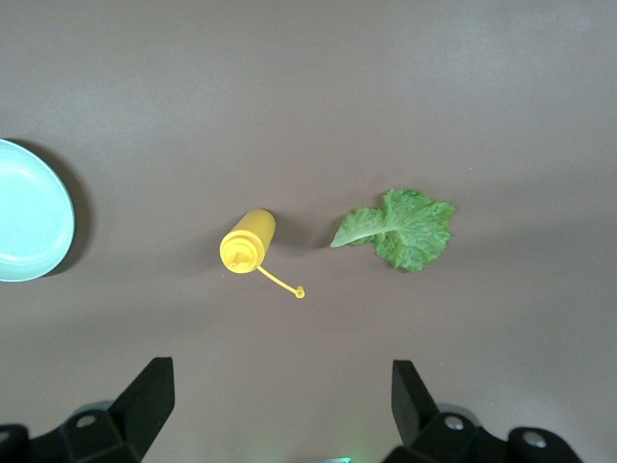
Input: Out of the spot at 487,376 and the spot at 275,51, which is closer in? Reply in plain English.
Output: It's the spot at 275,51.
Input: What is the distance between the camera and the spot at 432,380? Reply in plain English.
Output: Estimated at 59.8cm.
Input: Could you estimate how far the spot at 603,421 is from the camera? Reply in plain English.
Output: The camera is 62.1cm from the spot at 603,421.
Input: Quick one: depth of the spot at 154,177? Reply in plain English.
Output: Looks like 51.1cm.
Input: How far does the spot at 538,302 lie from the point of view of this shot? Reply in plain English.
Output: About 56.4cm.
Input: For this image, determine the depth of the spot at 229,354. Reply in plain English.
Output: Approximately 58.1cm.
